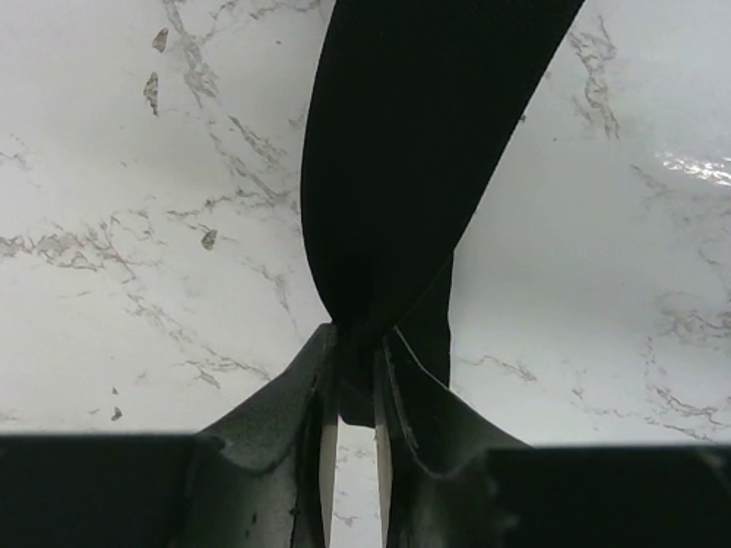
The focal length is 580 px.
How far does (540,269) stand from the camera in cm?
20.6

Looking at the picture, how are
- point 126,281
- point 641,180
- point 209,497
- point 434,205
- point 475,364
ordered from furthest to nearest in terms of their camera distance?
point 126,281, point 475,364, point 641,180, point 434,205, point 209,497

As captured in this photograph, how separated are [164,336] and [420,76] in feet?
0.615

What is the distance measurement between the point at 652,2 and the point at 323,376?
146 mm

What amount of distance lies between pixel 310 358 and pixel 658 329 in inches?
5.74

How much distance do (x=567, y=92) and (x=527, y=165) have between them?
26mm

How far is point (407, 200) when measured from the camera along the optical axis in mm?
157

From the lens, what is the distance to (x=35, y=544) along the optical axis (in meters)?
0.031

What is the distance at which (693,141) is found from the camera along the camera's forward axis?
17.5cm

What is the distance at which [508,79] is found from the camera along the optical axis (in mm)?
140

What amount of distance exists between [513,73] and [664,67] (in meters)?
0.063

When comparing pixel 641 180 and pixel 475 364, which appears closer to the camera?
pixel 641 180

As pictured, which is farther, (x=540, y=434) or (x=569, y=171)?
(x=540, y=434)

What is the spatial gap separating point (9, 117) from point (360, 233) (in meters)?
0.185

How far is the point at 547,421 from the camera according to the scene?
231 mm

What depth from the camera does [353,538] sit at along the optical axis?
0.291 m

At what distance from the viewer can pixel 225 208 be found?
0.234m

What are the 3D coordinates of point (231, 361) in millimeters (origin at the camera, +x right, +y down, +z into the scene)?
(-62, 41, 266)

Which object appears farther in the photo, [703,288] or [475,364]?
[475,364]

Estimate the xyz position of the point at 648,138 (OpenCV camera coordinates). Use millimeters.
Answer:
(89, -43, 179)

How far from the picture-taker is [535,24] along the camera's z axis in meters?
0.132

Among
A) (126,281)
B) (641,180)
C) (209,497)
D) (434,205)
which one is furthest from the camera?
(126,281)

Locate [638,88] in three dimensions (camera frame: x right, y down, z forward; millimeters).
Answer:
(84, -57, 174)
